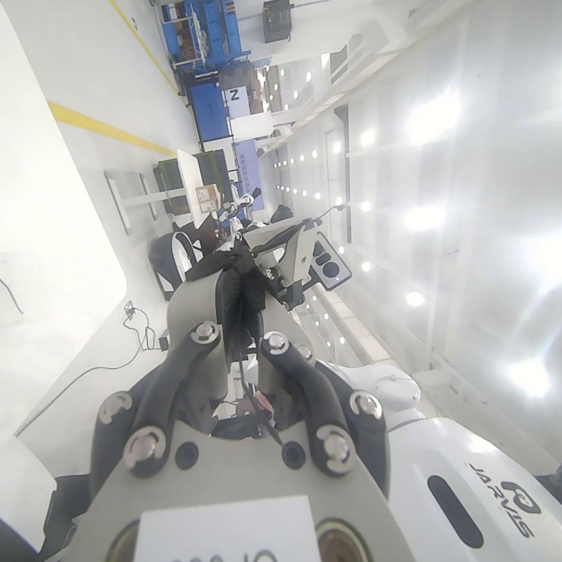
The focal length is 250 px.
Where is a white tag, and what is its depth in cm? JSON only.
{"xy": [266, 536], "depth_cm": 4.8}
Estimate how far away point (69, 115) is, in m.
1.599
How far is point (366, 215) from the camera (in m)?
5.138
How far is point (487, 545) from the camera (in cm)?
27.2
